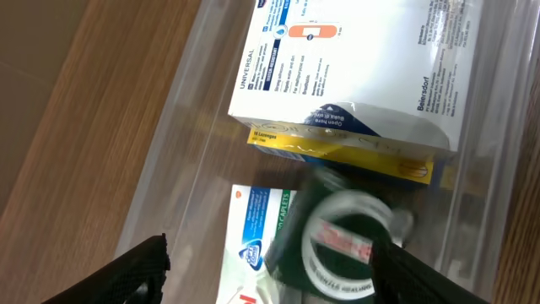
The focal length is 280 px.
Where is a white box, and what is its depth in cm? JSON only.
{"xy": [355, 72], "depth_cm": 12.3}
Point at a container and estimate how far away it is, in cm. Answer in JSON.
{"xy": [201, 160], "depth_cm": 23.7}
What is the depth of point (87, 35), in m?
0.332
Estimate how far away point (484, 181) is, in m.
0.161
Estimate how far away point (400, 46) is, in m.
0.119
